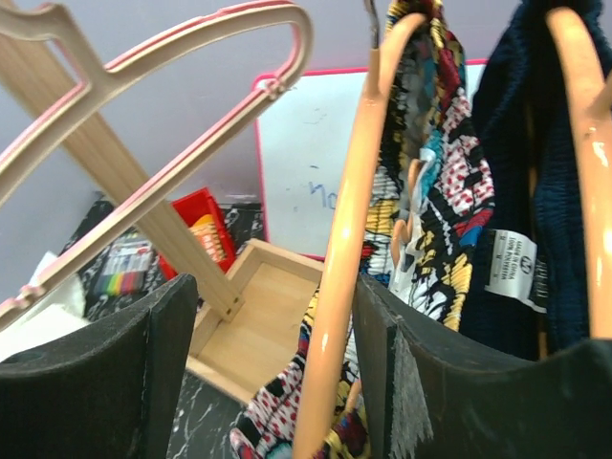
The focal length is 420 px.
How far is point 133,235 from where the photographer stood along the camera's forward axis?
0.854m

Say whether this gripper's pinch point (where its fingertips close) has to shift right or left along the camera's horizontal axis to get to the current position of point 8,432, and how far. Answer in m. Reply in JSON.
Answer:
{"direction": "left", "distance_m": 0.027}

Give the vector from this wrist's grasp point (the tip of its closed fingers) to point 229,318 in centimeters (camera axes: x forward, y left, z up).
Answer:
(53.0, 11.5, -12.8)

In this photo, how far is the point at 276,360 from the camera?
62.6 cm

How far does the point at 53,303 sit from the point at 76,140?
19.06 inches

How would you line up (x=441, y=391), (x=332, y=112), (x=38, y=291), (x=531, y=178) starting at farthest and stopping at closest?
(x=332, y=112) → (x=38, y=291) → (x=531, y=178) → (x=441, y=391)

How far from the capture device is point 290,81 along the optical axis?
42.9 centimetres

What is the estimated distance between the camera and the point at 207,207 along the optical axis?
80.9 centimetres

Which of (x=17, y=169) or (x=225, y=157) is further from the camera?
(x=225, y=157)

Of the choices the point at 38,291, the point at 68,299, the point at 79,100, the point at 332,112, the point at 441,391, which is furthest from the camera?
the point at 68,299

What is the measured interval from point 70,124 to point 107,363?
10.22 inches

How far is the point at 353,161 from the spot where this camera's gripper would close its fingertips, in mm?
54

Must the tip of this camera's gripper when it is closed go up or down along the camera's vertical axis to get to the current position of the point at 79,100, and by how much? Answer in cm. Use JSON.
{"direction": "up", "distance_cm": 10.8}

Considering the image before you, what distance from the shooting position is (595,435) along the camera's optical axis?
37mm

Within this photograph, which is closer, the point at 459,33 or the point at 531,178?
the point at 531,178

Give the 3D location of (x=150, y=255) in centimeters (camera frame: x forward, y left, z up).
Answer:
(80.8, 30.7, -5.2)

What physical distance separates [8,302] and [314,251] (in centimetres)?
46.2

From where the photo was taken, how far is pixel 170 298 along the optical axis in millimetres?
115

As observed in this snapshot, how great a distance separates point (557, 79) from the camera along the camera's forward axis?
205 mm

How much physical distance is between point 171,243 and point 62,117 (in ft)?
0.858

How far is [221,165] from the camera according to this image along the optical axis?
0.815 meters

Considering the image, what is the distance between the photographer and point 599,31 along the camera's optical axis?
172mm

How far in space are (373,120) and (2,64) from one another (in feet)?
1.025

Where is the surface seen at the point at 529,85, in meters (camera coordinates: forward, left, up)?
(0.210, -0.112, 0.072)

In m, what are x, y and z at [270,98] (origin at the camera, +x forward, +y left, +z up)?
(0.419, 0.037, 0.132)

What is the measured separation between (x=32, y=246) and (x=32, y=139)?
2.393 ft

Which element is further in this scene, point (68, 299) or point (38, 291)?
point (68, 299)
